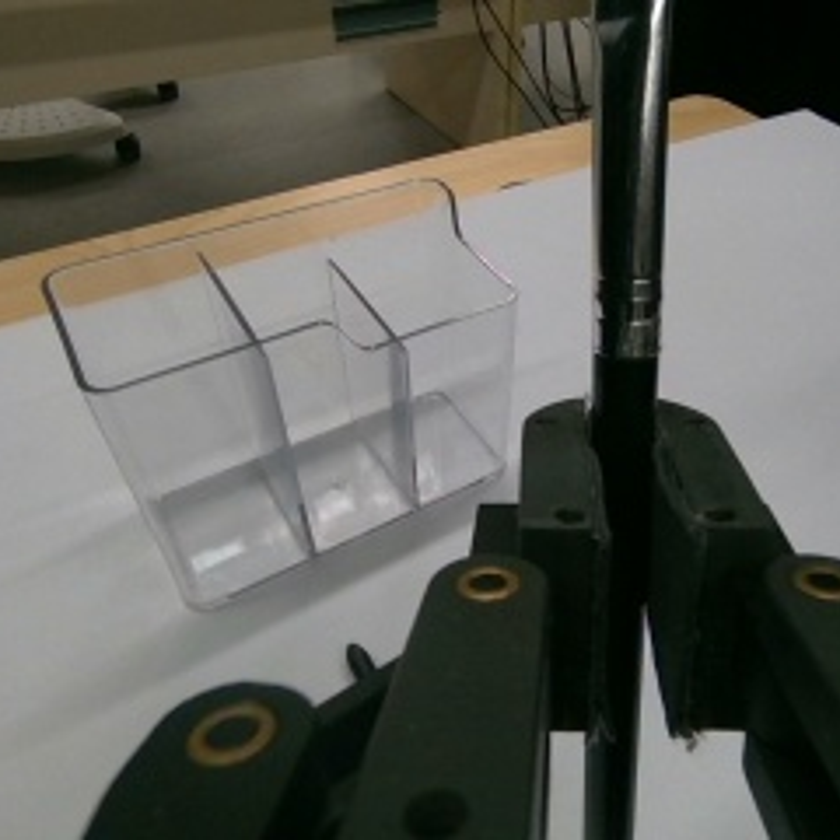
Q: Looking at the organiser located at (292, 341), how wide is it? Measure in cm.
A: Roughly 12.9 cm.
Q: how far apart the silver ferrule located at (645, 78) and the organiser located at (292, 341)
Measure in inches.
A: It comes to 6.2 in.
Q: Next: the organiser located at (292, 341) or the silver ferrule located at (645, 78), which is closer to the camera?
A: The silver ferrule, it seems.
